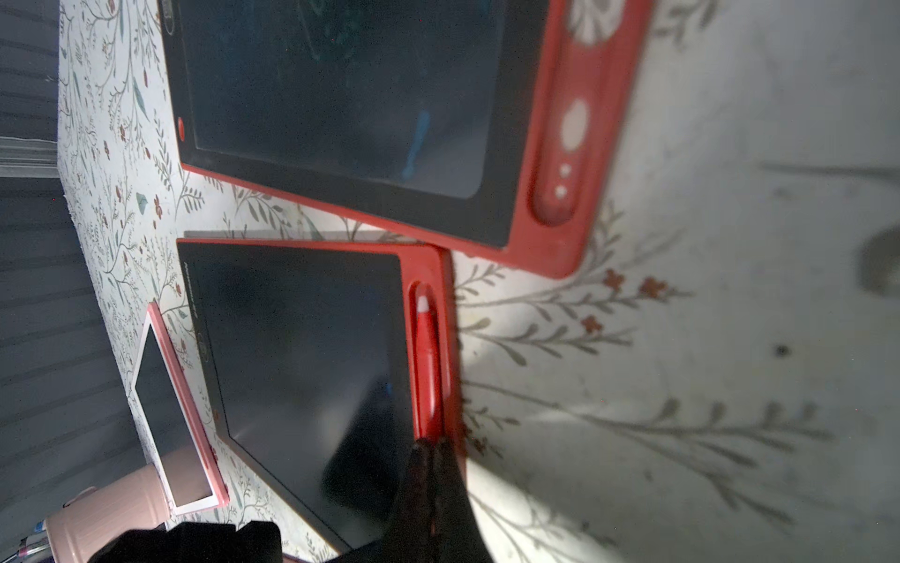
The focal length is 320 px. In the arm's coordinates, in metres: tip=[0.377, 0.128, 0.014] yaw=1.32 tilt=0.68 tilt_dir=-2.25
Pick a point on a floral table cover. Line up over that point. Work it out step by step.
Floral table cover: pixel (682, 385)
Where the gripper would land: (448, 445)
Error right in the image ~ 0.054 m
Error up in the image ~ 0.038 m
Image right, in the arm's axes = (cos(yaw), sin(yaw)) = (cos(1.32), sin(1.32)) = (0.248, 0.969)
Image up, in the arm's axes = (-sin(yaw), cos(yaw)) = (-0.969, 0.248)
Move = error right * image right + error up * image up = 0.054 * (0.248, 0.969) + 0.038 * (-0.969, 0.248) = (-0.023, 0.062) m
Target = tip + move = (0.377, 0.128) + (-0.023, 0.062) = (0.354, 0.190) m
Distance to move = sqrt((-0.023)**2 + 0.062**2) = 0.066 m
Lined up to begin with (within 0.02 m)? 0.066 >= 0.02, so no
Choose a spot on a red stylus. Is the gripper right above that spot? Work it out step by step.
Red stylus: pixel (429, 403)
Where the gripper would land: (448, 445)
Error right in the image ~ -0.003 m
Error up in the image ~ 0.016 m
Image right, in the arm's axes = (cos(yaw), sin(yaw)) = (cos(1.32), sin(1.32)) = (0.248, 0.969)
Image up, in the arm's axes = (-sin(yaw), cos(yaw)) = (-0.969, 0.248)
Move = error right * image right + error up * image up = -0.003 * (0.248, 0.969) + 0.016 * (-0.969, 0.248) = (-0.016, 0.001) m
Target = tip + move = (0.377, 0.128) + (-0.016, 0.001) = (0.361, 0.129) m
Distance to move = sqrt((-0.016)**2 + 0.001**2) = 0.016 m
Lined up (within 0.02 m)? 0.016 < 0.02, so yes
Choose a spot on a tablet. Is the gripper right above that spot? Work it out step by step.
Tablet: pixel (426, 118)
Where the gripper would land: (448, 445)
Error right in the image ~ -0.003 m
Error up in the image ~ 0.088 m
Image right, in the arm's axes = (cos(yaw), sin(yaw)) = (cos(1.32), sin(1.32)) = (0.248, 0.969)
Image up, in the arm's axes = (-sin(yaw), cos(yaw)) = (-0.969, 0.248)
Move = error right * image right + error up * image up = -0.003 * (0.248, 0.969) + 0.088 * (-0.969, 0.248) = (-0.086, 0.019) m
Target = tip + move = (0.377, 0.128) + (-0.086, 0.019) = (0.291, 0.147) m
Distance to move = sqrt((-0.086)**2 + 0.019**2) = 0.088 m
Lined up (within 0.02 m)? 0.088 >= 0.02, so no
